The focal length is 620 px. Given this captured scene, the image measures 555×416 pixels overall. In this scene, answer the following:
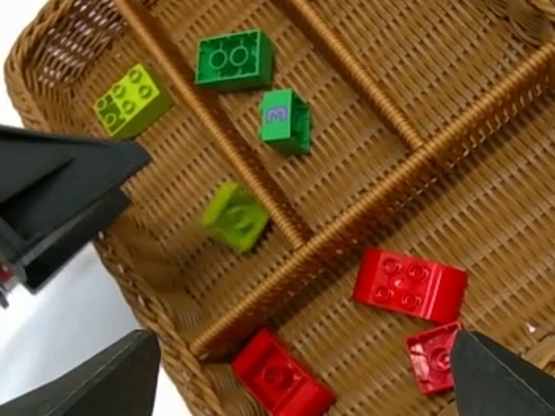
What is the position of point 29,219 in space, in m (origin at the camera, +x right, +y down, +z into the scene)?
(-0.110, 0.006, 0.281)

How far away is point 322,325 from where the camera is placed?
37.5 centimetres

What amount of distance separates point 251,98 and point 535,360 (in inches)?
9.89

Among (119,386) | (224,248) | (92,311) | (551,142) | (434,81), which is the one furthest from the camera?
(92,311)

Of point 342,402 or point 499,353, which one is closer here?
point 499,353

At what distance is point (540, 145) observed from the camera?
349mm

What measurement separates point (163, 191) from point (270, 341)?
14.5 cm

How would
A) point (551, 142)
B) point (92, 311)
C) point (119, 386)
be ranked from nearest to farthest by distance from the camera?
point (119, 386)
point (551, 142)
point (92, 311)

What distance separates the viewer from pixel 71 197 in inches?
11.41

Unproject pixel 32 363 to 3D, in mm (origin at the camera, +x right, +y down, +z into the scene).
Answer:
(-183, 117, 466)

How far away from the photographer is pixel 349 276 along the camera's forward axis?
1.228 feet

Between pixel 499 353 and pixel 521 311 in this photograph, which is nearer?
pixel 499 353

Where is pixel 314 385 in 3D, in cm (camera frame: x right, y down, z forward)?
(2.1, 10.0, 34.2)

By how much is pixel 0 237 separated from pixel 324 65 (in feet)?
0.78

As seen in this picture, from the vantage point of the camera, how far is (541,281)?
33.1 centimetres

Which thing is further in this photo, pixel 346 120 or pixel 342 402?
pixel 346 120

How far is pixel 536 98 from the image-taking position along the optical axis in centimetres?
35.3

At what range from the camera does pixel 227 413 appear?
0.33m

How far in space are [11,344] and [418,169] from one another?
1.117 ft

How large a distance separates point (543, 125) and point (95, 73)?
0.33 m

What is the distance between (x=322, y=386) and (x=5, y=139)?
0.678 feet

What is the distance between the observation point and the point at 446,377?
31.6 centimetres

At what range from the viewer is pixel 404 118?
13.07 inches
